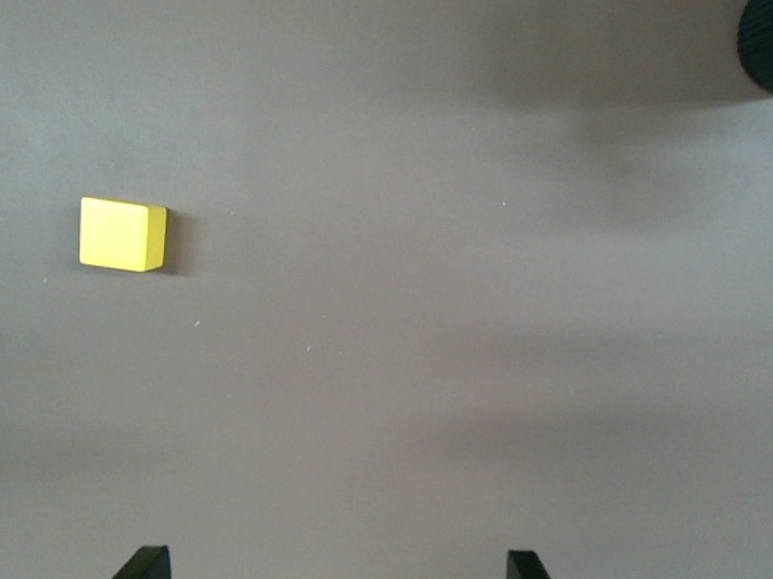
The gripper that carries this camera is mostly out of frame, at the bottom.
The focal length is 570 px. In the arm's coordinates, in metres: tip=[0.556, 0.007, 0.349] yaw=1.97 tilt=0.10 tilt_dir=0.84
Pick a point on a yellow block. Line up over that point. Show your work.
Yellow block: pixel (120, 232)
Where the gripper would land: (348, 342)
Error right in the picture ≈ -0.167 m
Error up in the picture ≈ 0.098 m
Picture right, in the arm's axes = (cos(yaw), sin(yaw)) = (cos(1.97), sin(1.97)) = (-0.389, 0.921)
Picture up, in the arm's axes = (-sin(yaw), cos(yaw)) = (-0.921, -0.389)
Move = error right · picture right + error up · picture up = -0.167 · (-0.389, 0.921) + 0.098 · (-0.921, -0.389) = (-0.025, -0.192) m
Goal = tip + move = (0.556, 0.007) + (-0.025, -0.192) = (0.531, -0.185) m
Length of the move = √((-0.025)² + (-0.192)²) = 0.194 m
Lined up to begin with (within 0.02 m)? 0.194 ≥ 0.02, so no
